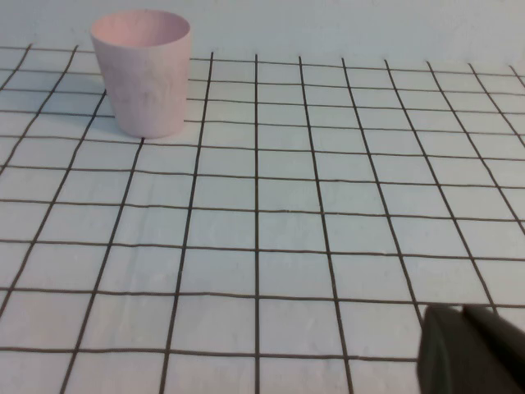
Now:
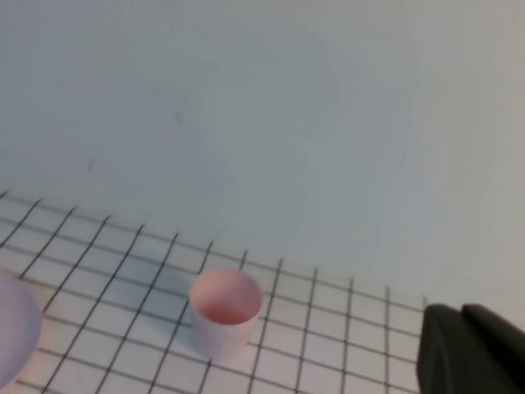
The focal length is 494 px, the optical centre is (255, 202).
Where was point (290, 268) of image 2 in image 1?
[225, 56]
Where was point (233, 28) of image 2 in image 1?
out of view
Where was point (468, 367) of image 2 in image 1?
on the gripper
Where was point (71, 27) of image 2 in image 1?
out of view
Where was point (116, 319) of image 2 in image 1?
[9, 123]
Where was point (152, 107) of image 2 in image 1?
out of view
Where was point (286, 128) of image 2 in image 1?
out of view
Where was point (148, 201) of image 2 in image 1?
out of view
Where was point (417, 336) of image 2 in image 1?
[386, 89]
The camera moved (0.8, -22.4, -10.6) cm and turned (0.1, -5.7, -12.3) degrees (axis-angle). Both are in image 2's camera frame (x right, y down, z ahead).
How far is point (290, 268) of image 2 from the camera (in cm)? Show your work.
Match in image 1: (225, 56)
Lens distortion: small
With the camera's turn undone = (225, 56) rotated by (-0.1, 5.7, 12.3) degrees = (306, 59)
Parallax in y = 59 − 268 = -209 px
Pixels from centre = 59 − 202 = -143 px
Depth = (focal length × move down − pixels from centre × move ahead) / parallax = (494 × (-22.4) − (-143) × (-10.6)) / (-209) = (-11065.6 − 1515.8) / (-209) = -12581.4 / (-209) = 60.2 cm
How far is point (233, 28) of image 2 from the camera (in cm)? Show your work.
Match in image 1: out of view, so can't triangulate
Estimated depth ≈ 44.5 cm
